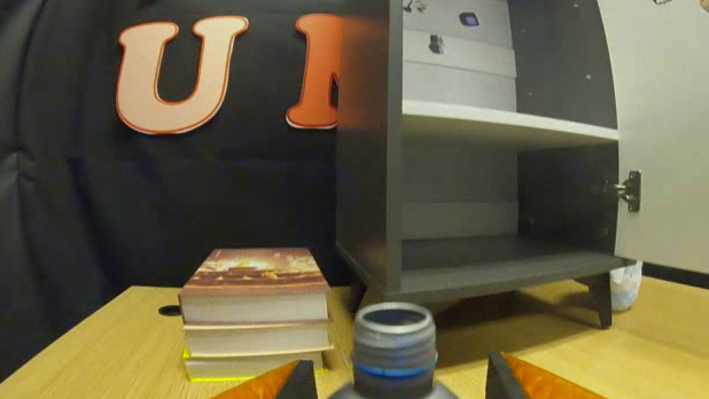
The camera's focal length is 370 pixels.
more distant: the spot at pixel 350,253 or the spot at pixel 142,5: The spot at pixel 142,5.
lens-to-spot at pixel 215,143 distance: 72.7 centimeters.
line length the spot at pixel 637,210 to the spot at pixel 341,271: 59.7 centimeters.
the spot at pixel 341,271 depth from viewpoint: 79.1 centimeters.
the spot at pixel 142,5 to the spot at pixel 350,253 dist: 82.9 centimeters.
nearer of the spot at pixel 318,48 and the spot at pixel 637,210: The spot at pixel 637,210.
the spot at pixel 249,259 observed depth: 52.9 centimeters.
straight-line distance the spot at pixel 249,259 to the spot at pixel 215,143: 33.5 centimeters.
